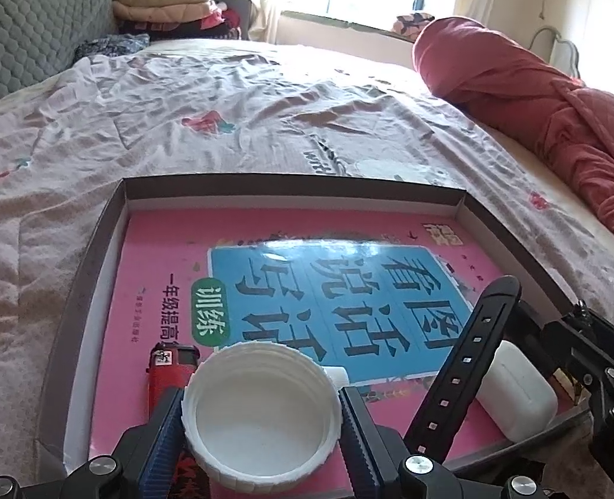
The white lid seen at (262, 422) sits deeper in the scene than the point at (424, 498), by 0.04 metres.
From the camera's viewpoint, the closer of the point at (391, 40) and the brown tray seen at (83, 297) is the brown tray seen at (83, 297).
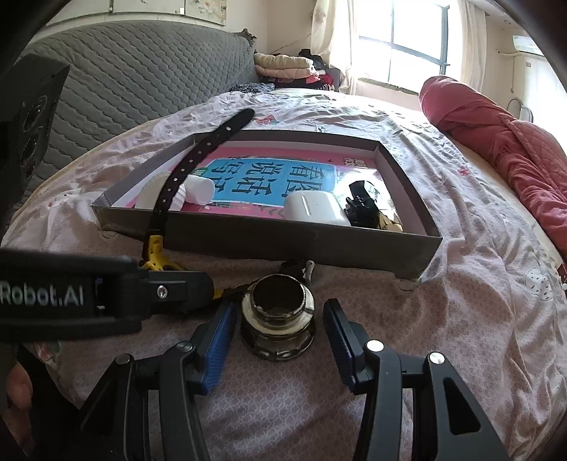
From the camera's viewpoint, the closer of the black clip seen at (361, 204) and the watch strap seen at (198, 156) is the watch strap.
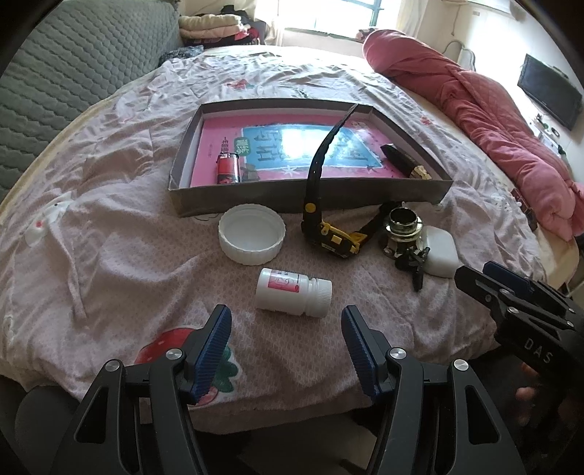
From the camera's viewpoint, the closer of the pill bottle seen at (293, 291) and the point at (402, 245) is the pill bottle seen at (293, 291).
